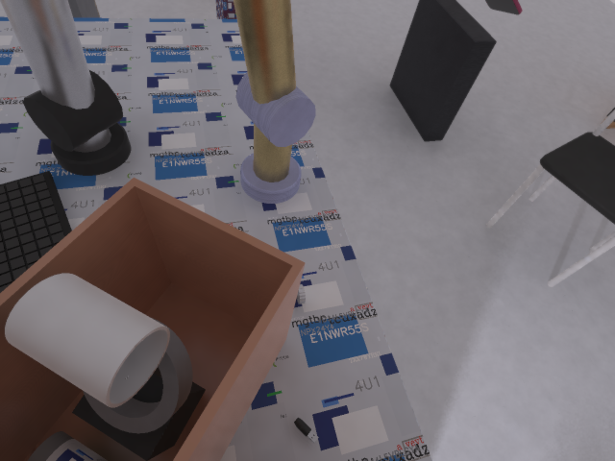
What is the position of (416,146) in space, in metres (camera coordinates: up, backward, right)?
(0.496, -2.152, 0.643)

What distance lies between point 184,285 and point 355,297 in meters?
0.26

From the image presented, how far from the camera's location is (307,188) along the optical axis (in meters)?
0.70

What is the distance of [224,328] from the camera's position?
0.52 meters

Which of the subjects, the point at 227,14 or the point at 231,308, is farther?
the point at 227,14

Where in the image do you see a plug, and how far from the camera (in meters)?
(306, 429), 0.452 meters

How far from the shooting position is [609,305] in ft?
5.49

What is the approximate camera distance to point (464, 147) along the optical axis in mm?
2205

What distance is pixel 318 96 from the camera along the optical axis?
2.31m

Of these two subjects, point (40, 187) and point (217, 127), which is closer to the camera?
point (40, 187)

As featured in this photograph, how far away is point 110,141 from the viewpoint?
0.65 metres

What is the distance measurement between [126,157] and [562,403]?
168.4cm

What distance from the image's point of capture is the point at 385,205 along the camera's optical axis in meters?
1.85

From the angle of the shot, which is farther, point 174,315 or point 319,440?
point 174,315

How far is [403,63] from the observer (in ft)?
7.50

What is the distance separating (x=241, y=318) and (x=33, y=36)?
45.1cm

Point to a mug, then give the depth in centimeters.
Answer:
(87,337), 26.6 centimeters

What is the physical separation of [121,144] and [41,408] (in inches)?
17.10

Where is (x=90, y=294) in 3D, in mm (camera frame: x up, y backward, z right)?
(-51, -294, -174)
